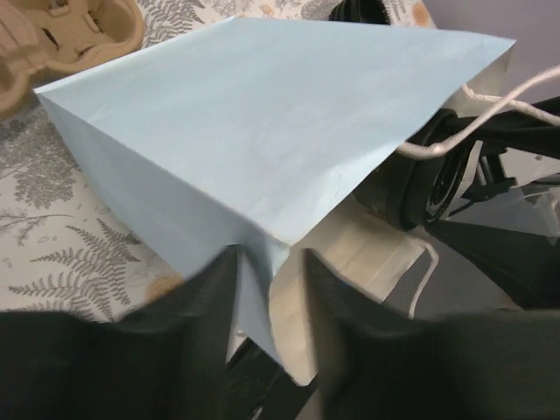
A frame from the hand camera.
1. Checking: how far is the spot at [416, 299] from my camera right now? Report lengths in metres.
0.565
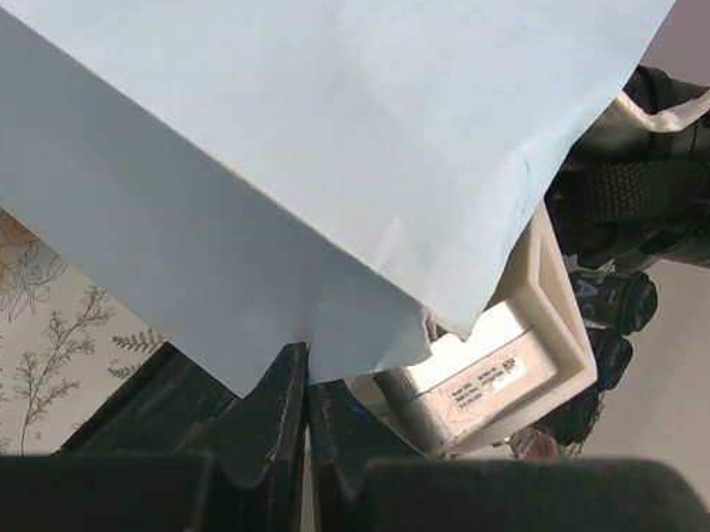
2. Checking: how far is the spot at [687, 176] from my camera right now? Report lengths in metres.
0.171
